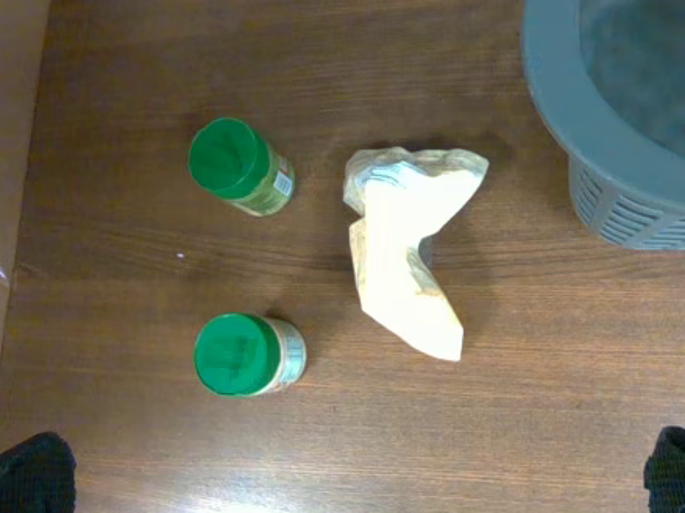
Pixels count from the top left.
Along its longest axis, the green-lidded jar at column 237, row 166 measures 3.8 in.
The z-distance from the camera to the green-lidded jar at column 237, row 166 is 16.8 in.
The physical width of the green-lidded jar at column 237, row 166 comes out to 2.4 in.
